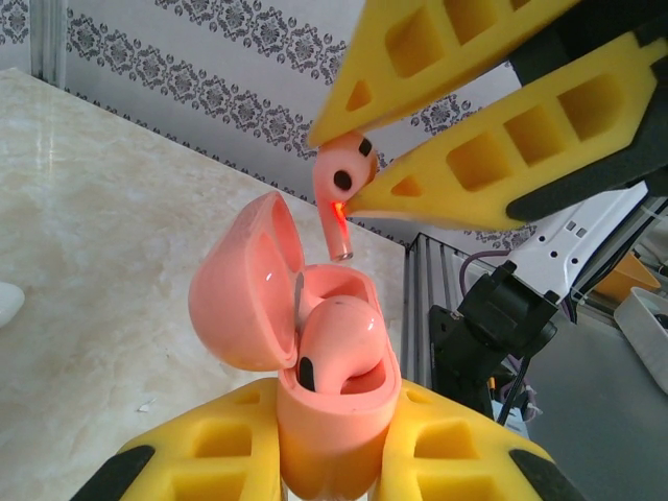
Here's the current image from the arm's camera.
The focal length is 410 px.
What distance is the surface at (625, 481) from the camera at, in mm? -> 458 mm
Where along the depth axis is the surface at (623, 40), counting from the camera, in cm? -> 7.4 cm
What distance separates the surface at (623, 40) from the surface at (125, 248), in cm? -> 46.1 cm
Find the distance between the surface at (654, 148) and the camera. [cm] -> 7.7 cm
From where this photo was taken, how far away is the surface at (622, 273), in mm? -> 815 mm
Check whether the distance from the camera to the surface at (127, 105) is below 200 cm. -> yes
